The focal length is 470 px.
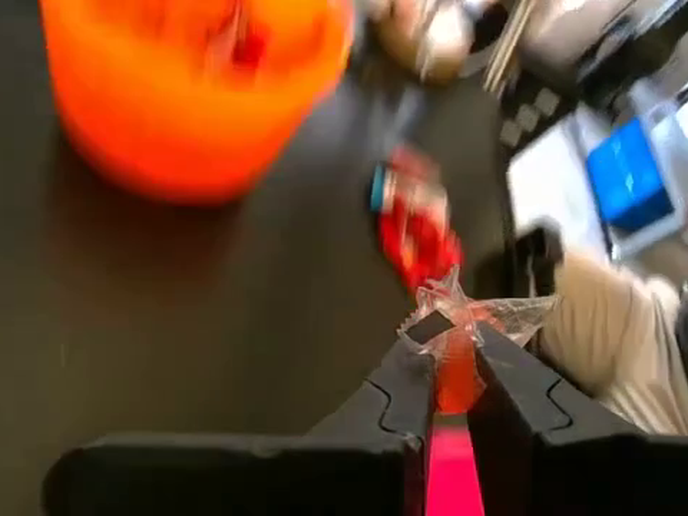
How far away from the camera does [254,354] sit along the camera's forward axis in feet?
1.051

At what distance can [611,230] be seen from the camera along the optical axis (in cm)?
235.0

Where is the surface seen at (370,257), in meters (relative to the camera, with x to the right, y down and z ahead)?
(0.024, -0.001, 0.412)

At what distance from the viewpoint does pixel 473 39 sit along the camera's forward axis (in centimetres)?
71.7

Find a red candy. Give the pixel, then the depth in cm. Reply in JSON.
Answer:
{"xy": [455, 364], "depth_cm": 8.7}

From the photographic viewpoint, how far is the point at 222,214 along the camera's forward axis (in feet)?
1.185

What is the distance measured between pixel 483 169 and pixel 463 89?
0.469 ft

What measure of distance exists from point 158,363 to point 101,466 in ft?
0.899

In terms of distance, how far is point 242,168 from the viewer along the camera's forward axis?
1.052 feet

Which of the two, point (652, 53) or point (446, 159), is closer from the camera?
point (446, 159)

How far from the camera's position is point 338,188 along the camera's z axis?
0.432 metres

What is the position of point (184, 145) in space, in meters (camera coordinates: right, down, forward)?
(-0.091, -0.064, 0.275)

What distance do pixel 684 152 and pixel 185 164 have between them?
2.810m

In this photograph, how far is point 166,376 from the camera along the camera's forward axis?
0.947 feet

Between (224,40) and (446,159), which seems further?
(446,159)

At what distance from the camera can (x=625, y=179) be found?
92.06 inches

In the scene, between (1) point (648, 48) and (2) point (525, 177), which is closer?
(1) point (648, 48)

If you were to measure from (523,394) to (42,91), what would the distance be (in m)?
0.384
